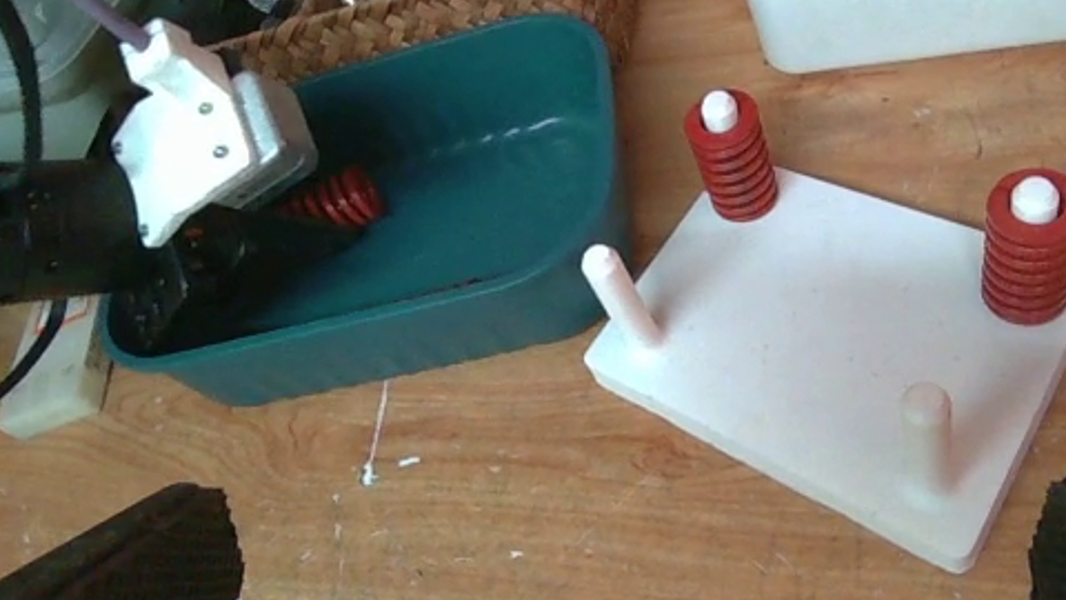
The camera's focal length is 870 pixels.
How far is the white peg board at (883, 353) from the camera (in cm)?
33.5
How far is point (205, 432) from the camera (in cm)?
40.9
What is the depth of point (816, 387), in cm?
31.5
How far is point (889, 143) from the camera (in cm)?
39.3
